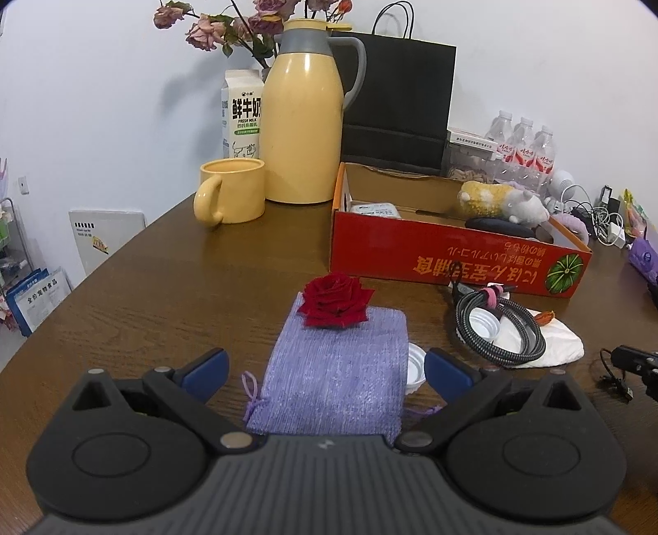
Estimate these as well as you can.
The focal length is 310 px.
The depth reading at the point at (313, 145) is forty-five centimetres.
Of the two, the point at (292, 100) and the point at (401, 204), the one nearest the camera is the point at (292, 100).
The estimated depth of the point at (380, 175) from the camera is forty-eight centimetres.
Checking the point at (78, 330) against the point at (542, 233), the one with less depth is the point at (78, 330).
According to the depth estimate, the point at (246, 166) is forty-five centimetres from the camera.
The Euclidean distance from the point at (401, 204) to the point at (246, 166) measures twenty-six centimetres.
